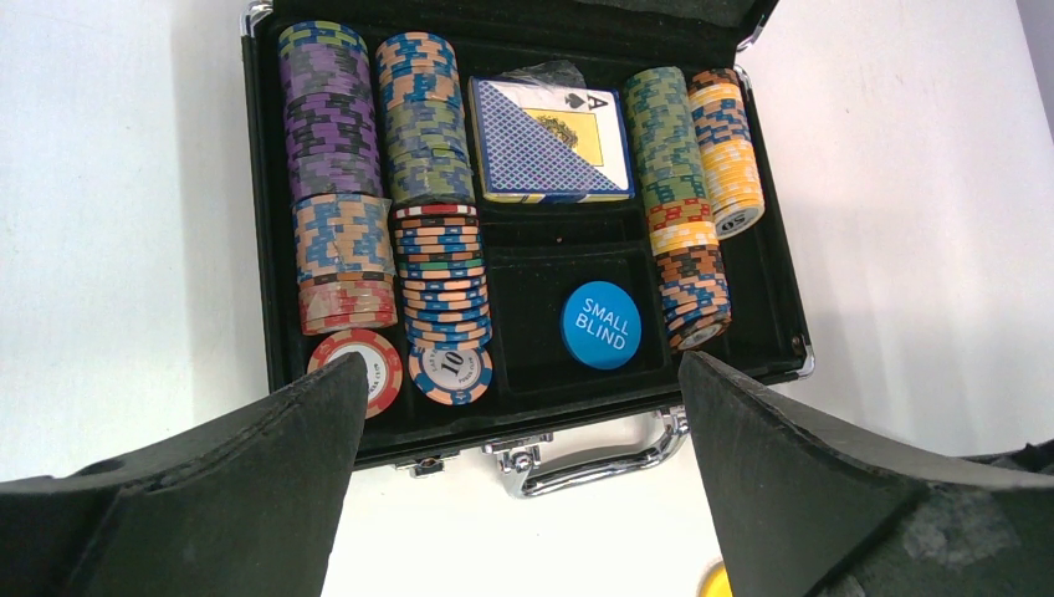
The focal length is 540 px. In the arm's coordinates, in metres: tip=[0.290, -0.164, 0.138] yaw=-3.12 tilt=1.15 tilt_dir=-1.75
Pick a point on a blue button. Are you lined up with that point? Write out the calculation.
Blue button: at (602, 316)
Going straight down, the gripper lands at: (436, 386)
Error right in the picture ≈ 0.096 m
Error up in the picture ≈ 0.042 m
Picture right, in the arm's axes = (cos(yaw), sin(yaw)) = (cos(-3.12), sin(-3.12)) = (-1.000, -0.022)
Picture up, in the arm's axes = (-sin(yaw), cos(yaw)) = (0.022, -1.000)
Move = error right × picture right + error up × picture up = 0.096 × (-1.000, -0.022) + 0.042 × (0.022, -1.000) = (-0.095, -0.044) m
Goal = tip + move = (0.290, -0.164) + (-0.095, -0.044) = (0.195, -0.208) m
Length of the move = √((-0.095)² + (-0.044)²) = 0.105 m
Lined up (within 0.02 m)? 0.105 ≥ 0.02, so no
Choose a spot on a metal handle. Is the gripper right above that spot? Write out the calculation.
Metal handle: at (528, 484)
Going straight down, the gripper lands at: (436, 386)
Error right in the picture ≈ 0.055 m
Error up in the picture ≈ -0.046 m
Picture right, in the arm's axes = (cos(yaw), sin(yaw)) = (cos(-3.12), sin(-3.12)) = (-1.000, -0.022)
Picture up, in the arm's axes = (-sin(yaw), cos(yaw)) = (0.022, -1.000)
Move = error right × picture right + error up × picture up = 0.055 × (-1.000, -0.022) + (-0.046) × (0.022, -1.000) = (-0.056, 0.045) m
Goal = tip + move = (0.290, -0.164) + (-0.056, 0.045) = (0.234, -0.119) m
Length of the move = √((-0.056)² + 0.045²) = 0.072 m
Lined up (within 0.02 m)? 0.072 ≥ 0.02, so no
